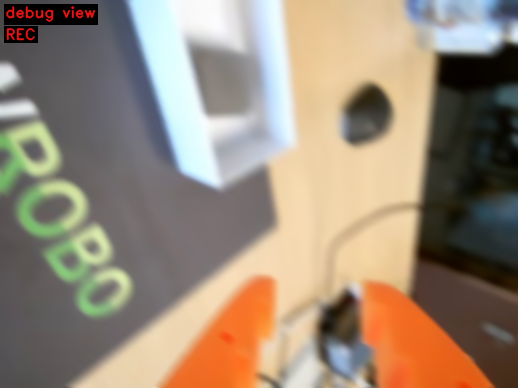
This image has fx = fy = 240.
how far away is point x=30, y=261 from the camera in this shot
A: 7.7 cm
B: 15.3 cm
B

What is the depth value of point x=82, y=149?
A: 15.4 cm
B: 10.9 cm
A

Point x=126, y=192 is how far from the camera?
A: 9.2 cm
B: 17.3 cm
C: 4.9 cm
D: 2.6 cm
B

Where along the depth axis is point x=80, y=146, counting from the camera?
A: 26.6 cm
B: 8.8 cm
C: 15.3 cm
C

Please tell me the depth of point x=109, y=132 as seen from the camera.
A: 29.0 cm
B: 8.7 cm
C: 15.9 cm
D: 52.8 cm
C

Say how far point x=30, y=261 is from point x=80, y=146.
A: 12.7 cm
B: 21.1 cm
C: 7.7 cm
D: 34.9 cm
C

